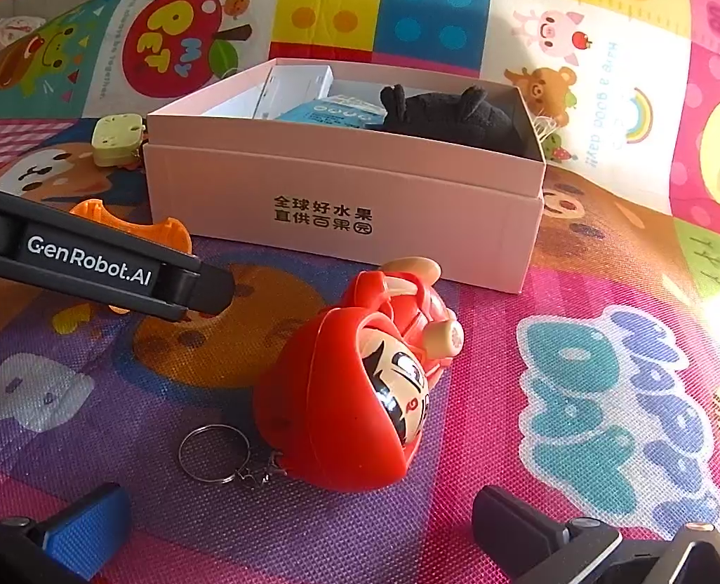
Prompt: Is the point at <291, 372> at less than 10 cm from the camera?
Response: Nope

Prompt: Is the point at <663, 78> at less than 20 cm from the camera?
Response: Nope

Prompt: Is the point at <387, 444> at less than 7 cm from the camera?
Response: Nope

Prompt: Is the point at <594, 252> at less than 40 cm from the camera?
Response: Yep

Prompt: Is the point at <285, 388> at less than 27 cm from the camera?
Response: Yep

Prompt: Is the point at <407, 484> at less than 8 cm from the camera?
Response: Nope

